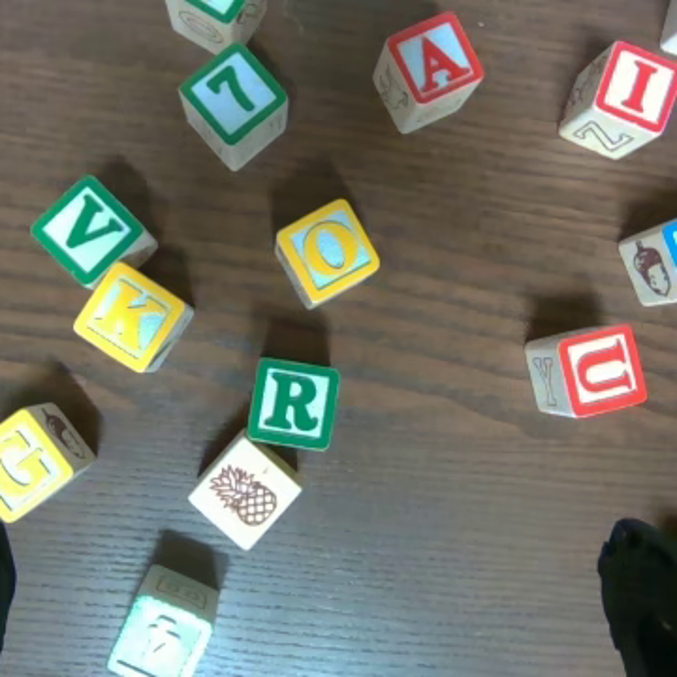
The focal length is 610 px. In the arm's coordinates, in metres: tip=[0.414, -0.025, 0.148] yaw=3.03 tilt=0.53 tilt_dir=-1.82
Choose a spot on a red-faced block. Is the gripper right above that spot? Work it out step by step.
Red-faced block: at (583, 363)
Where the gripper would land: (270, 456)
Offset right in the picture ≈ 0.117 m
Offset up in the picture ≈ 0.034 m
Picture right, in the arm's axes = (cos(yaw), sin(yaw)) = (cos(3.03), sin(3.03)) = (-0.994, 0.111)
Picture up, in the arm's axes = (-sin(yaw), cos(yaw)) = (-0.111, -0.994)
Move = offset right · picture right + offset up · picture up = 0.117 · (-0.994, 0.111) + 0.034 · (-0.111, -0.994) = (-0.120, -0.021) m
Goal = tip + move = (0.414, -0.025) + (-0.120, -0.021) = (0.294, -0.046) m
Length of the move = √((-0.120)² + (-0.021)²) = 0.122 m
Lined up (within 0.02 m)? 0.122 ≥ 0.02, so no
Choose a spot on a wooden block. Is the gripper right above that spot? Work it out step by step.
Wooden block: at (23, 461)
Where the gripper would land: (270, 456)
Offset right in the picture ≈ -0.086 m
Offset up in the picture ≈ -0.003 m
Picture right, in the arm's axes = (cos(yaw), sin(yaw)) = (cos(3.03), sin(3.03)) = (-0.994, 0.111)
Picture up, in the arm's axes = (-sin(yaw), cos(yaw)) = (-0.111, -0.994)
Move = offset right · picture right + offset up · picture up = -0.086 · (-0.994, 0.111) + (-0.003) · (-0.111, -0.994) = (0.086, -0.007) m
Goal = tip + move = (0.414, -0.025) + (0.086, -0.007) = (0.500, -0.032) m
Length of the move = √(0.086² + (-0.007)²) = 0.086 m
Lined up (within 0.02 m)? 0.086 ≥ 0.02, so no
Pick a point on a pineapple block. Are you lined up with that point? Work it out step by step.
Pineapple block: at (249, 488)
Where the gripper would land: (270, 456)
Offset right in the picture ≈ -0.007 m
Offset up in the picture ≈ -0.012 m
Picture right, in the arm's axes = (cos(yaw), sin(yaw)) = (cos(3.03), sin(3.03)) = (-0.994, 0.111)
Picture up, in the arm's axes = (-sin(yaw), cos(yaw)) = (-0.111, -0.994)
Move = offset right · picture right + offset up · picture up = -0.007 · (-0.994, 0.111) + (-0.012) · (-0.111, -0.994) = (0.008, 0.011) m
Goal = tip + move = (0.414, -0.025) + (0.008, 0.011) = (0.422, -0.014) m
Length of the move = √(0.008² + 0.011²) = 0.014 m
Lined up (within 0.02 m)? 0.014 < 0.02, so yes
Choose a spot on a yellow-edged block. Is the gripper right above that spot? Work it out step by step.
Yellow-edged block: at (132, 320)
Where the gripper would land: (270, 456)
Offset right in the picture ≈ -0.050 m
Offset up in the picture ≈ 0.048 m
Picture right, in the arm's axes = (cos(yaw), sin(yaw)) = (cos(3.03), sin(3.03)) = (-0.994, 0.111)
Picture up, in the arm's axes = (-sin(yaw), cos(yaw)) = (-0.111, -0.994)
Move = offset right · picture right + offset up · picture up = -0.050 · (-0.994, 0.111) + 0.048 · (-0.111, -0.994) = (0.044, -0.053) m
Goal = tip + move = (0.414, -0.025) + (0.044, -0.053) = (0.458, -0.078) m
Length of the move = √(0.044² + (-0.053)²) = 0.069 m
Lined up (within 0.02 m)? 0.069 ≥ 0.02, so no
